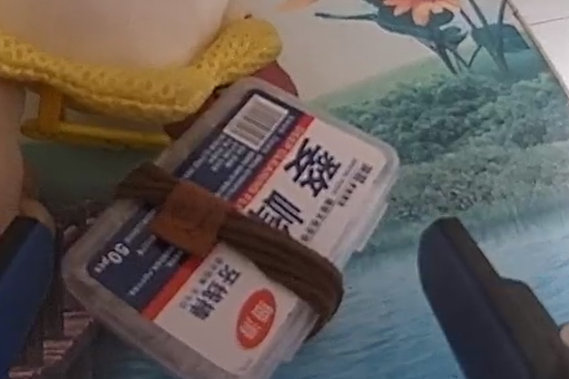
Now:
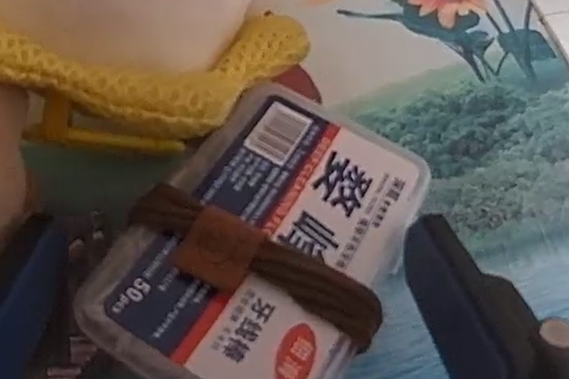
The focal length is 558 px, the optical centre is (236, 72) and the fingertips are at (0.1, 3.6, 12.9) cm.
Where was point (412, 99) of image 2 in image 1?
[385, 92]
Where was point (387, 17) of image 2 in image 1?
[362, 18]
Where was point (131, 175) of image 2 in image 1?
[119, 164]
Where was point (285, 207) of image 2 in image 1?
[257, 186]
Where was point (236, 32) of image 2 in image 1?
[214, 33]
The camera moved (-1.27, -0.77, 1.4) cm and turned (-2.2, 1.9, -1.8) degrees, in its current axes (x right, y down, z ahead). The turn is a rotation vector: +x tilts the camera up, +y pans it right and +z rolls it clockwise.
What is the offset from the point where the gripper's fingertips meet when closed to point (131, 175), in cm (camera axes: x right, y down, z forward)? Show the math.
Same point in image 1: (119, 164)
Lens distortion: small
Corrected for the turn = (119, 164) rotated by (2.2, -1.9, 1.8) degrees = (98, 139)
Parallax in y = 139 − 175 = -36 px
Pixels from centre = 139 − 72 = 67 px
Depth = (focal length × move down − pixels from centre × move ahead) / parallax = (558 × (-0.77) − 67 × 1.4) / (-36) = (-429.66 − 93.8) / (-36) = -523.46 / (-36) = 14.5 cm
Right of the camera = (x − centre x) × depth / focal length = (131 − 236) × 14.5 / 558 = -2.7 cm
Down from the camera = (y − centre y) × depth / focal length = (175 − 72) × 14.5 / 558 = 2.7 cm
Offset = (right, down, depth) − fingertips = (-2.7, 2.7, 14.5) − (0.1, 3.6, 12.9) = (-2.8, -0.9, 1.6) cm
Between the fingers? no
